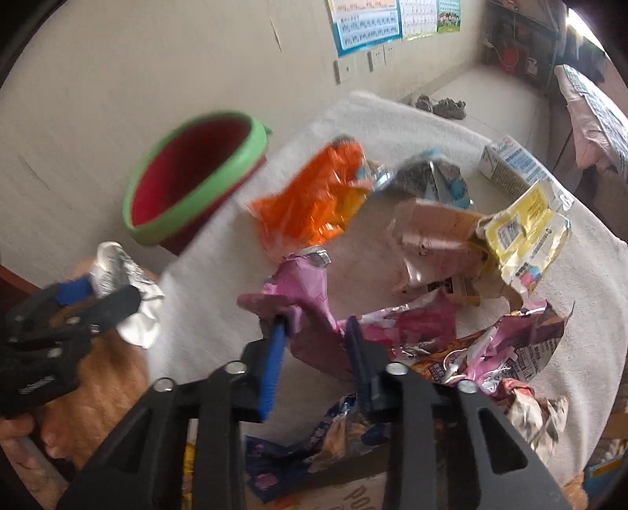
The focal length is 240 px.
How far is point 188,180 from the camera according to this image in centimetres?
40.3

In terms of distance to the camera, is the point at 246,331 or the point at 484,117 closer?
the point at 246,331

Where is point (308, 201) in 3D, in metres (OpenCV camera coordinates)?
(-0.005, -0.049, 0.185)

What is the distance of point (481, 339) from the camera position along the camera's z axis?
101 mm

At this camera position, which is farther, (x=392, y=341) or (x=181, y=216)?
(x=181, y=216)

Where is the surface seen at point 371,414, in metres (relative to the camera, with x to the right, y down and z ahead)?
(0.018, 0.046, 0.062)

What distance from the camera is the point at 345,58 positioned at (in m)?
0.542

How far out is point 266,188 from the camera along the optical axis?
250mm

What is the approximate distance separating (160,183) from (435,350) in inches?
18.32

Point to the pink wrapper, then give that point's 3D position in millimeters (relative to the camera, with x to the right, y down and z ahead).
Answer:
[302,286], at (-5, 10, 110)

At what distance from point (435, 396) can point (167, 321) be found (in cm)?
23.7

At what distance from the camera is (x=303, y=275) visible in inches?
4.41

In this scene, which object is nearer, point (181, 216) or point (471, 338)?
point (471, 338)

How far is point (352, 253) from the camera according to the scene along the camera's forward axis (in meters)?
0.201

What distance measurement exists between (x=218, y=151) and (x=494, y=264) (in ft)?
1.439

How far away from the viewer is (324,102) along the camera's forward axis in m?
0.629

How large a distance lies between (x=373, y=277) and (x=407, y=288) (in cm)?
3.7

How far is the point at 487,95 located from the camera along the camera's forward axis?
36.46 inches
